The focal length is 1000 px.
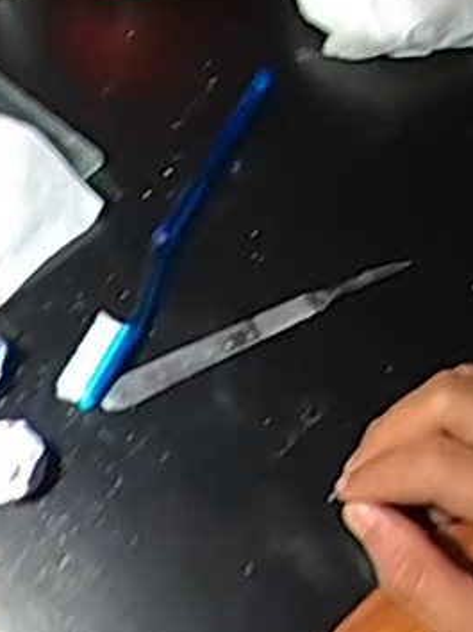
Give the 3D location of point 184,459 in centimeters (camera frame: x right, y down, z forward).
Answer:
(-2.1, 5.4, 39.9)

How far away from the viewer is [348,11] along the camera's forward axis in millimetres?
480

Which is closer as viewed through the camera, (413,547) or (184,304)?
(413,547)

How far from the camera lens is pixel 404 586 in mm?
360

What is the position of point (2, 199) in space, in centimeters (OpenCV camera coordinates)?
(-10.6, -5.2, 44.3)

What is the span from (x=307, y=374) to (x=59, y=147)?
6.16 inches

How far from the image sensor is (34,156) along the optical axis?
0.449 metres

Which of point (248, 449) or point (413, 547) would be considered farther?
point (248, 449)

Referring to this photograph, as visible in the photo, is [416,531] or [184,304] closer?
[416,531]

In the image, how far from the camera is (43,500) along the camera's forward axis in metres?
0.390

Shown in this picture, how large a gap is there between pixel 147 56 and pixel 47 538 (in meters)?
0.278

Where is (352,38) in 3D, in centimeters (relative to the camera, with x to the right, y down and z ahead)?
(5.7, -13.6, 48.6)

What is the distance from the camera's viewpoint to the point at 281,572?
0.378 m

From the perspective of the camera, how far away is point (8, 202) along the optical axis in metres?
0.443

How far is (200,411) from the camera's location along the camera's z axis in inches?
16.07

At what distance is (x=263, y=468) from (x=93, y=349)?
81 millimetres

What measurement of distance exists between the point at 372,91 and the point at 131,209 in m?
0.152

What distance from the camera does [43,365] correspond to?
1.362 feet

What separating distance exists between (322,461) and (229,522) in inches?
1.65

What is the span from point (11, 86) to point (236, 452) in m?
0.212

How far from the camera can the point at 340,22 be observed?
1.597 feet
